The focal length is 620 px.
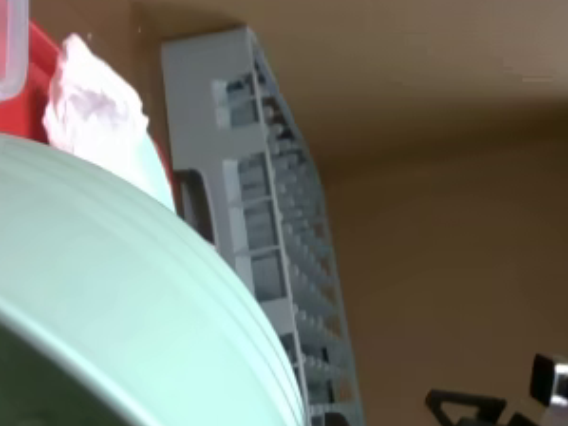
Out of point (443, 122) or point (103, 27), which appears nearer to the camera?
point (103, 27)

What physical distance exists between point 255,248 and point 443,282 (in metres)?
0.59

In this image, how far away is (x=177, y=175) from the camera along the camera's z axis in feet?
2.11

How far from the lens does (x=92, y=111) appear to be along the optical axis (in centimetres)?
38.9

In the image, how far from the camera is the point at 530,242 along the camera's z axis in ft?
3.54

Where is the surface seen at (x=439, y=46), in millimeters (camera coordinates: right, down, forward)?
(205, -218, 805)

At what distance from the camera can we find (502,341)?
1056mm

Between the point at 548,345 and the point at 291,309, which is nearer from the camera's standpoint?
the point at 291,309

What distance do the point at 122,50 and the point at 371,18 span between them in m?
0.30

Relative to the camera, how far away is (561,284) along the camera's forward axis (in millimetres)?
1051

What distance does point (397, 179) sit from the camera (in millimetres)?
1151

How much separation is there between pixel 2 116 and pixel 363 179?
85.5cm

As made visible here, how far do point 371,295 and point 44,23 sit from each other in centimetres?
80.5

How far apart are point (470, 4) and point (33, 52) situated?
518 mm

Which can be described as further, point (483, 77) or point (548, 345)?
point (548, 345)

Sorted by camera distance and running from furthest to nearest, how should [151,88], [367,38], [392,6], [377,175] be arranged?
[377,175], [367,38], [392,6], [151,88]

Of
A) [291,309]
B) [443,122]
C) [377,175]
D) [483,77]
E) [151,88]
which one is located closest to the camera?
[291,309]

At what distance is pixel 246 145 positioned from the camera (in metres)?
0.64

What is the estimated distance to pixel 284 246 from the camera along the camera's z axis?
2.001 feet

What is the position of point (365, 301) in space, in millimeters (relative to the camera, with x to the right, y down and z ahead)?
(150, 162, 1123)

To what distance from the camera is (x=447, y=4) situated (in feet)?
2.36

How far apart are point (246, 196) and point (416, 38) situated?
0.33 meters

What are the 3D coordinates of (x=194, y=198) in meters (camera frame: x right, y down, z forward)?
(-0.091, -0.014, 0.640)
